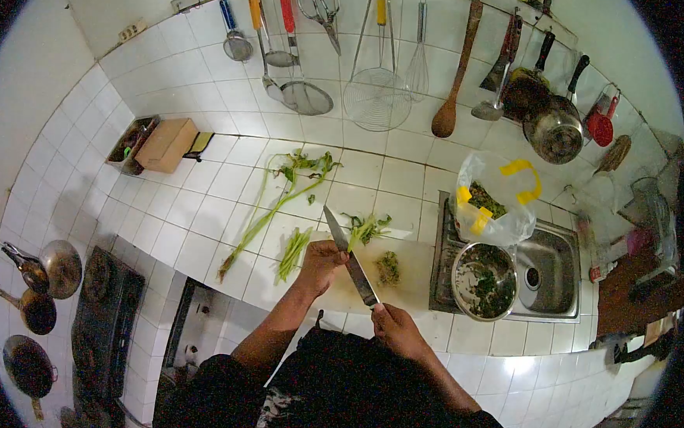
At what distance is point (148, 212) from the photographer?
787mm

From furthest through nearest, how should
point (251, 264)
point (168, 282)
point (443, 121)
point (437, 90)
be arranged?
point (168, 282) > point (251, 264) > point (443, 121) > point (437, 90)

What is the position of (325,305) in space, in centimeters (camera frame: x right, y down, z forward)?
(-4.3, 25.5, 64.1)

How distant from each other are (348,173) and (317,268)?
472mm

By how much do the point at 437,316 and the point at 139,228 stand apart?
45.88 inches

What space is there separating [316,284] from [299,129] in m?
0.646

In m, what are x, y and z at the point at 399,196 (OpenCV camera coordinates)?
(0.191, -0.058, 0.787)

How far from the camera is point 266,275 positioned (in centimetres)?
66.7

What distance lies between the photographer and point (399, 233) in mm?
718

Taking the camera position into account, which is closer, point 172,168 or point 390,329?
point 390,329

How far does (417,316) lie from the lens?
0.606 metres

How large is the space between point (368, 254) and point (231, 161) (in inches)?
25.68

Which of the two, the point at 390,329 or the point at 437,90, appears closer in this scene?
the point at 390,329

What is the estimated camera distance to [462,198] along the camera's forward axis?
0.493 m

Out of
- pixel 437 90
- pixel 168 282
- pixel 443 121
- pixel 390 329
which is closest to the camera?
pixel 390 329

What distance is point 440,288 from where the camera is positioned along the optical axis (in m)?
0.641

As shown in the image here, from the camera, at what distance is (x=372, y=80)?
0.556m

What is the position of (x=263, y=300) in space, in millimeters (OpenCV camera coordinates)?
(-226, 250, 637)

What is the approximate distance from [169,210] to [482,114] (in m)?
1.107

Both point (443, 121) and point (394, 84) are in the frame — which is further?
point (443, 121)

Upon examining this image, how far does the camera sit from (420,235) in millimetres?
718

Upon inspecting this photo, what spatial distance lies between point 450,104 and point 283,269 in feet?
2.178

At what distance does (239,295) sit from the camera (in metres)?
0.641
